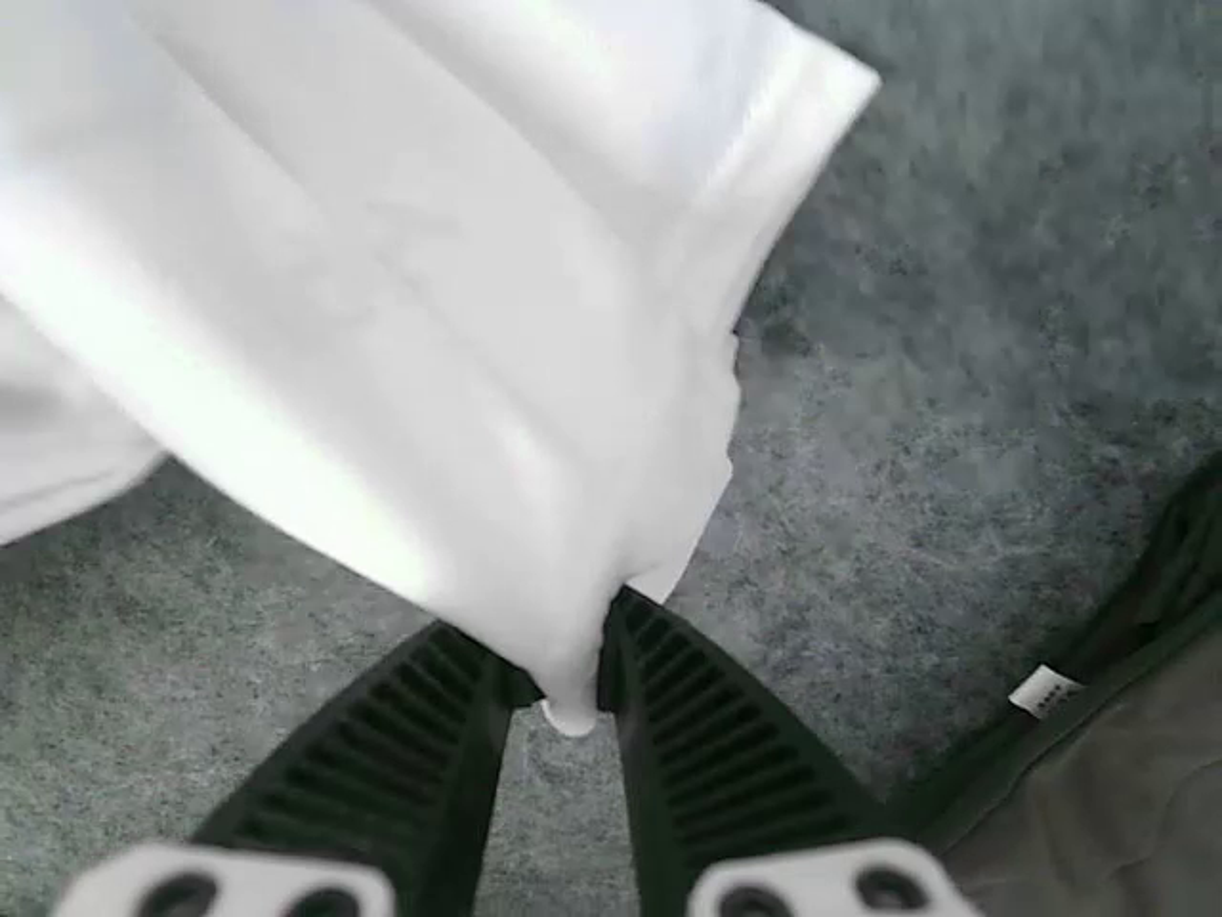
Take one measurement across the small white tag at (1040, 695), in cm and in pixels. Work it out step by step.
Real size ~ 1.3 cm
Endpoints: (1026, 710), (1062, 674)
Size in the image = sqrt((1062 - 1026)**2 + (710 - 674)**2) = 51 px
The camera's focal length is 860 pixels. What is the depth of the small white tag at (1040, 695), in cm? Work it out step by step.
Depth = focal length * real size / size in the image = 860 * 1.3 / 51 = 21.9 cm
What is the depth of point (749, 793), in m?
0.09
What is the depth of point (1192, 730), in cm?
21.4
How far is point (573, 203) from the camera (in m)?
0.17
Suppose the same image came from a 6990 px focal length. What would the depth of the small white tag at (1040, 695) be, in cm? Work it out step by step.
Depth = focal length * real size / size in the image = 6990 * 1.3 / 51 = 178.2 cm
